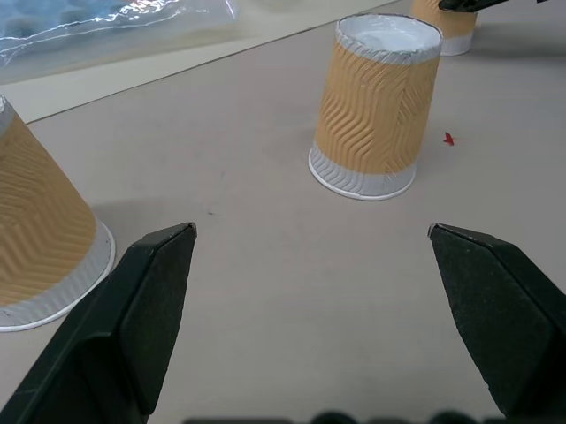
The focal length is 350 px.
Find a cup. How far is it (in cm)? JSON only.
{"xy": [384, 62], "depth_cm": 17.1}
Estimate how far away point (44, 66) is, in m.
0.317
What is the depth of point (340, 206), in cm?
21.4
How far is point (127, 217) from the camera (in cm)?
20.7
